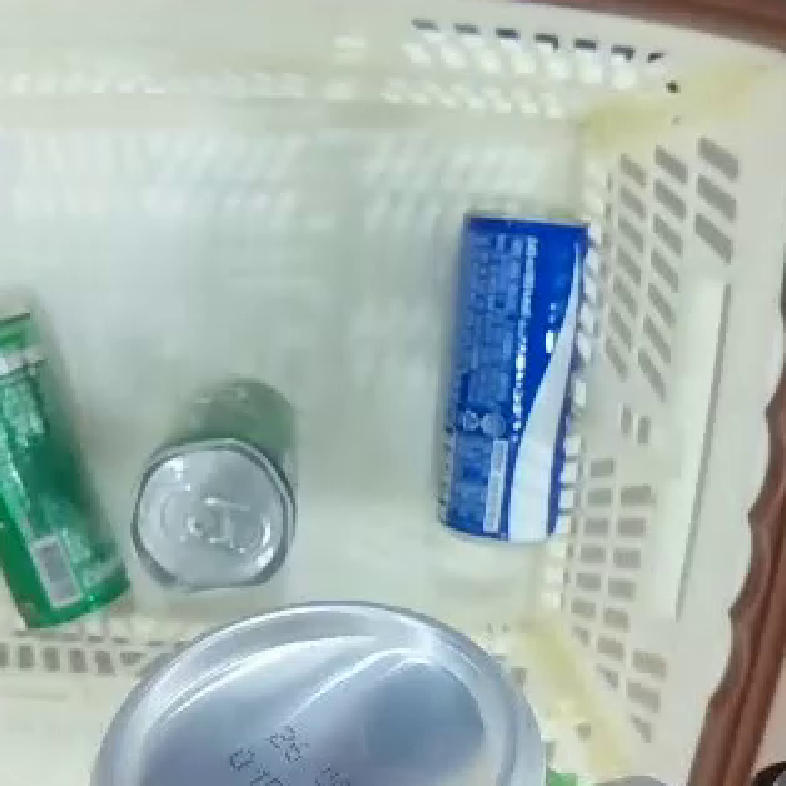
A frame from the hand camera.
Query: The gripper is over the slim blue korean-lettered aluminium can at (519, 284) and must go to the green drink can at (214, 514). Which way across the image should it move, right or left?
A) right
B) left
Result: B)
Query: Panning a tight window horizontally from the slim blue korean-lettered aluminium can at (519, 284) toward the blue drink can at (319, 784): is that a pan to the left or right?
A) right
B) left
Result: B)
